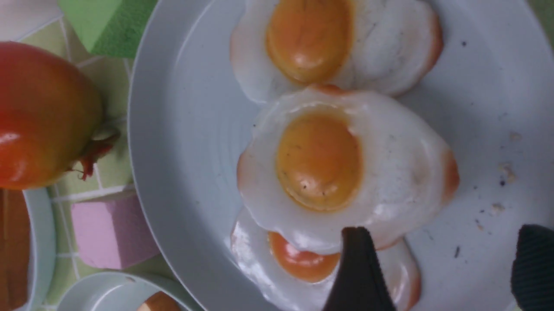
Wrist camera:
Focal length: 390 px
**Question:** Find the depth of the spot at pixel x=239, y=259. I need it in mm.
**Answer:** roughly 205 millimeters

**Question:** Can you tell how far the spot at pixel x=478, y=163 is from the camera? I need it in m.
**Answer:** roughly 0.149 meters

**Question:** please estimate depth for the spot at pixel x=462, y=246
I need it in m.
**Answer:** roughly 0.154 meters

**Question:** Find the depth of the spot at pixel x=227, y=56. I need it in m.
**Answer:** roughly 0.195 meters

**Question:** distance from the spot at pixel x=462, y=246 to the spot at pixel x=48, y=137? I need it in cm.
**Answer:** roughly 19.7 centimeters

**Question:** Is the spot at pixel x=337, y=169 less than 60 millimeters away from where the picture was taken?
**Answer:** no

